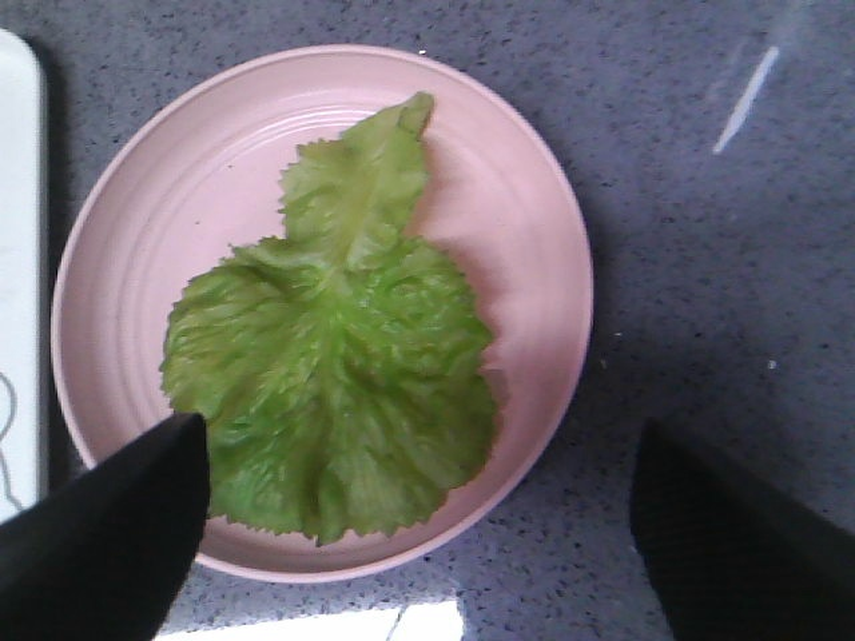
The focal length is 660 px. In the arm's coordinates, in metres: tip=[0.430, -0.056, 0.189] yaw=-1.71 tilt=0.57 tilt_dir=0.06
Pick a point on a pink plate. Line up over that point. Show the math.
Pink plate: pixel (189, 190)
Where the gripper would land: (463, 446)
Offset right in the picture ≈ -0.115 m
Offset up in the picture ≈ 0.102 m
Picture right, in the arm's axes = (cos(yaw), sin(yaw)) = (cos(-1.71), sin(-1.71)) = (-0.139, -0.990)
Picture up, in the arm's axes = (-sin(yaw), cos(yaw)) = (0.990, -0.139)
Move = offset right × picture right + offset up × picture up = -0.115 × (-0.139, -0.990) + 0.102 × (0.990, -0.139) = (0.117, 0.100) m
Goal = tip + move = (0.430, -0.056) + (0.117, 0.100) = (0.547, 0.044) m
Distance to move = √(0.117² + 0.100²) = 0.154 m
Lined up before moving (within 0.02 m)? 0.154 ≥ 0.02, so no
